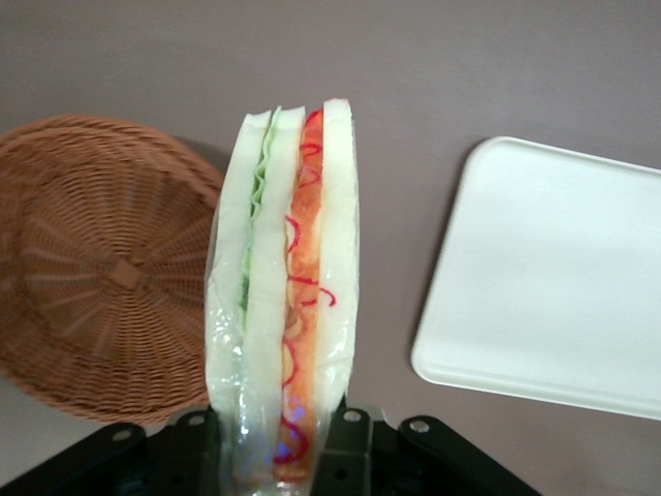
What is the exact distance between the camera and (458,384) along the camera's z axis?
0.443 metres

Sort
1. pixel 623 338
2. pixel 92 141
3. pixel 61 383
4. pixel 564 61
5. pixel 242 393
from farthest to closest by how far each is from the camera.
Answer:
pixel 623 338 > pixel 61 383 > pixel 564 61 > pixel 92 141 > pixel 242 393

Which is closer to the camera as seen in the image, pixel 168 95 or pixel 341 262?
pixel 341 262

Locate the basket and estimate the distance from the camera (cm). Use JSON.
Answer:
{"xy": [99, 268], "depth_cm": 39.1}

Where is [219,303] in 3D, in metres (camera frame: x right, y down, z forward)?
(-0.037, 0.016, 0.130)

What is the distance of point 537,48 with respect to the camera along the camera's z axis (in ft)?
1.163

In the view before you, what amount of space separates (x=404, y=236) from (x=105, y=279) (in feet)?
0.984

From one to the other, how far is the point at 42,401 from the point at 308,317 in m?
0.397

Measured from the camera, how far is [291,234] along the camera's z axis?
0.136m

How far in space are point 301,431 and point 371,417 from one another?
0.068 feet

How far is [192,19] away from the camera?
34.3 cm

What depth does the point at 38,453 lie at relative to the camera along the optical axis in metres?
0.472

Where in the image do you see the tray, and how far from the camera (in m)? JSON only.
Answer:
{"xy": [548, 275], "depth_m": 0.414}

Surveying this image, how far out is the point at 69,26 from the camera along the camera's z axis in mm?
343

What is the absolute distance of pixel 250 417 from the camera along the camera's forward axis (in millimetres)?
117

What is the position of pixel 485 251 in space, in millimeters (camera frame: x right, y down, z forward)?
(154, -2, 404)

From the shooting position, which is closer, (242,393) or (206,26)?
(242,393)

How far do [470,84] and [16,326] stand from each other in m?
0.491

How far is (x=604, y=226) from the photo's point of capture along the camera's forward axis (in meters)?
0.401
